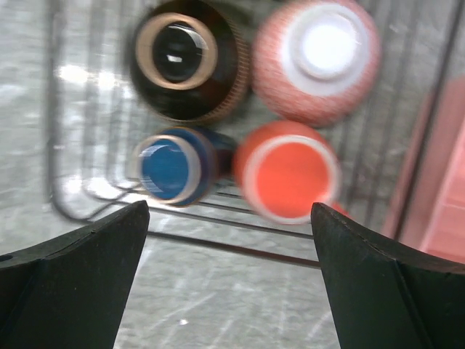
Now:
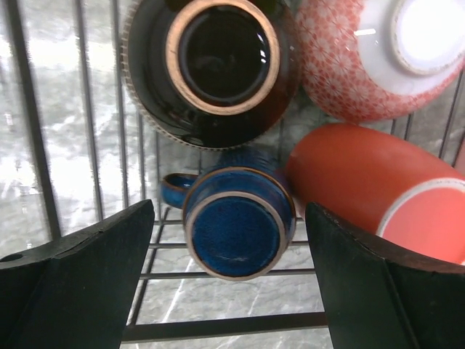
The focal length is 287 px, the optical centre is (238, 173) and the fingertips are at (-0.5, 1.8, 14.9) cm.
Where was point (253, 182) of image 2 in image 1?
[187, 136]
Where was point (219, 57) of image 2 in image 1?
[176, 52]
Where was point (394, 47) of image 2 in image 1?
[294, 58]
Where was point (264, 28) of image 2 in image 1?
[205, 36]
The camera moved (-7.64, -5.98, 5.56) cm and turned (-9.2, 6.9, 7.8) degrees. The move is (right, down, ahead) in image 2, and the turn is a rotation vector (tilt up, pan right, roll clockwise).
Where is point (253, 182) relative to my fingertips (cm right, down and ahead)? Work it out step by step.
Match in image 1: (187, 136)
Lens distortion: small
Corrected for the turn = (187, 136) rotated by (9.2, -6.9, -7.8) degrees = (140, 96)
Parallax in x = 140 − 253 = -113 px
Pixels from centre = 140 − 238 = -98 px
Depth = (focal length × move right − pixels from centre × move ahead) / parallax = (287 × (-7.64) − (-98) × 5.56) / (-113) = (-2192.68 − (-544.88)) / (-113) = -1647.8 / (-113) = 14.6 cm
Right of the camera = (x − centre x) × depth / focal length = (253 − 238) × 14.6 / 287 = 0.8 cm
Down from the camera = (y − centre y) × depth / focal length = (182 − 173) × 14.6 / 287 = 0.5 cm
Offset = (right, down, depth) − fingertips = (0.8, 0.5, 14.6) − (-0.5, 1.8, 14.9) = (1.3, -1.3, -0.3) cm
Is that point where the fingertips would close? maybe
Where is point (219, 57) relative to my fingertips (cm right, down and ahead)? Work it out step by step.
Match in image 1: (176, 52)
Lens distortion: small
Corrected for the turn = (176, 52) rotated by (9.2, -6.9, -7.8) degrees = (110, 1)
Parallax in x = 110 − 219 = -109 px
Pixels from centre = 110 − 238 = -128 px
Depth = (focal length × move right − pixels from centre × move ahead) / parallax = (287 × (-7.64) − (-128) × 5.56) / (-109) = (-2192.68 − (-711.68)) / (-109) = -1481 / (-109) = 13.6 cm
Right of the camera = (x − centre x) × depth / focal length = (219 − 238) × 13.6 / 287 = -0.9 cm
Down from the camera = (y − centre y) × depth / focal length = (57 − 173) × 13.6 / 287 = -5.5 cm
Offset = (right, down, depth) − fingertips = (-0.9, -5.5, 13.6) − (-0.5, 1.8, 14.9) = (-0.4, -7.3, -1.3) cm
Is that point where the fingertips would close? no
